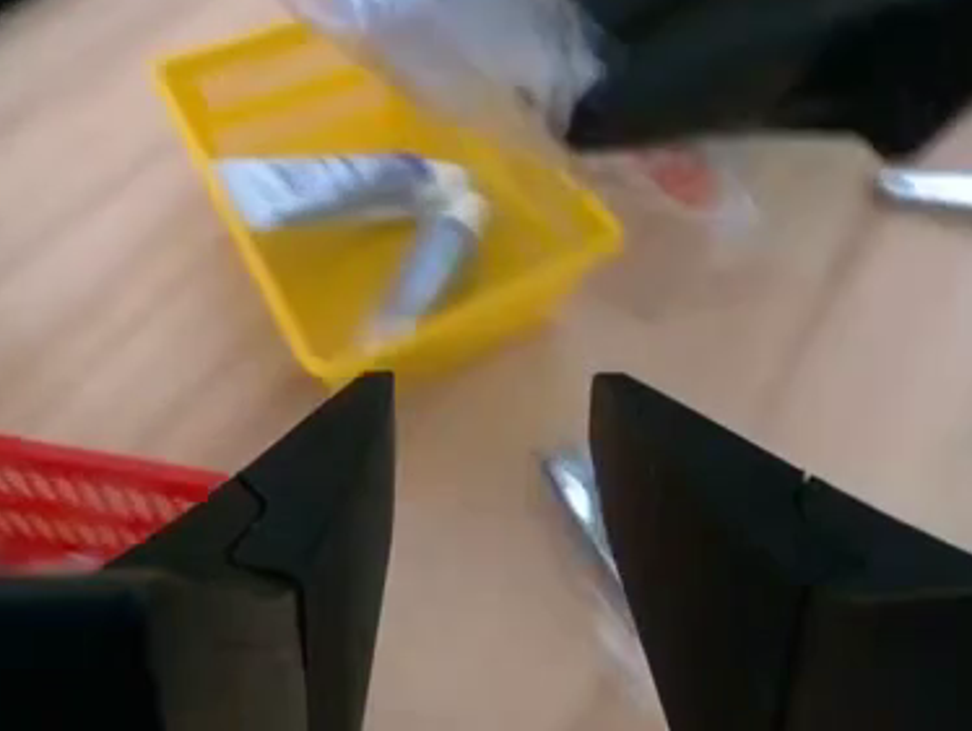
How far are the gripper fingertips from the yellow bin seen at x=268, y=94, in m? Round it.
0.26
